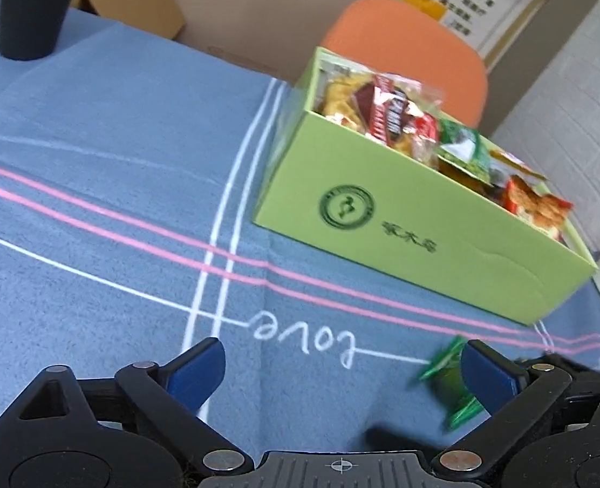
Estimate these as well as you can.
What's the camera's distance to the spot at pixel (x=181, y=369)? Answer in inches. ~4.2 in
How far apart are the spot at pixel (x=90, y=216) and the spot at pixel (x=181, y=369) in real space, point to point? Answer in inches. ~5.9 in
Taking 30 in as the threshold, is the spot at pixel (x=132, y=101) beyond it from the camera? no
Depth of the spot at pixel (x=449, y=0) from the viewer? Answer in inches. ~34.2 in
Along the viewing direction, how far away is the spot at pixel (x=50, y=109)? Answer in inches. ~10.1 in
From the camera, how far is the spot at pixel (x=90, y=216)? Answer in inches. ~8.5 in
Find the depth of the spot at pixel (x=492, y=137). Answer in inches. ~43.8 in
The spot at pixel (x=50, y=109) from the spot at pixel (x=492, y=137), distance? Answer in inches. ~46.5 in
